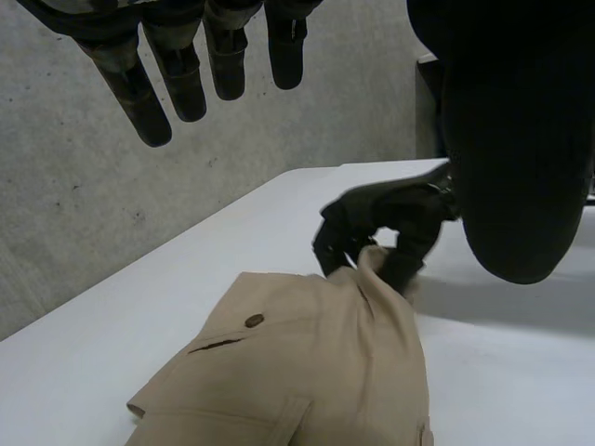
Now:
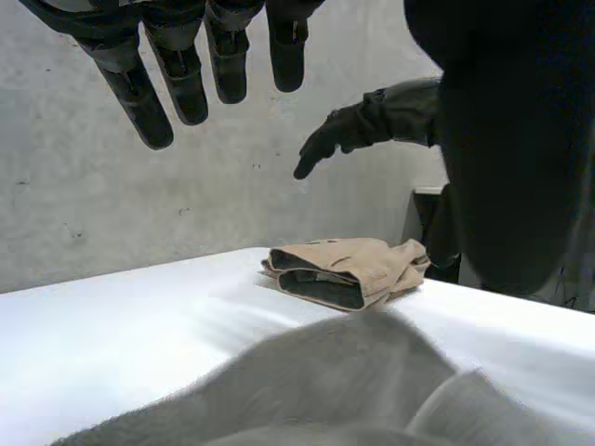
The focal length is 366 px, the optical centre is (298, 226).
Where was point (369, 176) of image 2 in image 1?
[370, 62]
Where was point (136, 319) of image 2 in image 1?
[221, 270]
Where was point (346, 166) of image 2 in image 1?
[344, 61]
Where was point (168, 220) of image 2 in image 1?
[203, 175]
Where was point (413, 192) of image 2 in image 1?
[417, 63]
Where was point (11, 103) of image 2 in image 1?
[36, 119]
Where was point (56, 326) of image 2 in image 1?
[164, 294]
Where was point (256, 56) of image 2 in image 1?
out of view
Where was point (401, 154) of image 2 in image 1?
[396, 26]
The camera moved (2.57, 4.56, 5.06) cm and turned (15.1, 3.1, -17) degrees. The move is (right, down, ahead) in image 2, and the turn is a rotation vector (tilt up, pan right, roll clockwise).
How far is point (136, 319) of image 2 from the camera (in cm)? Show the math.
Match in image 1: (221, 270)
Lens distortion: small
Without the rotation = (221, 270) rotated by (-15.1, -3.1, 17) degrees = (170, 343)
Disparity in x = 170 - 136 = 34 px
Pixels from centre = 170 - 298 = -128 px
Depth = (focal length × move right - pixels from centre × move ahead) / disparity = (366 × 2.57 - (-128) × 5.06) / 34 = (940.62 - (-647.68)) / 34 = 1588.3 / 34 = 46.7 cm
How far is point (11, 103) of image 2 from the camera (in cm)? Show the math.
Match in image 1: (36, 119)
Lens distortion: small
Without the rotation = (36, 119) rotated by (-15.1, -3.1, 17) degrees = (52, 143)
Disparity in x = 52 - 11 = 41 px
Pixels from centre = 52 - 298 = -246 px
Depth = (focal length × move right - pixels from centre × move ahead) / disparity = (366 × 2.57 - (-246) × 5.06) / 41 = (940.62 - (-1244.76)) / 41 = 2185.38 / 41 = 53.3 cm
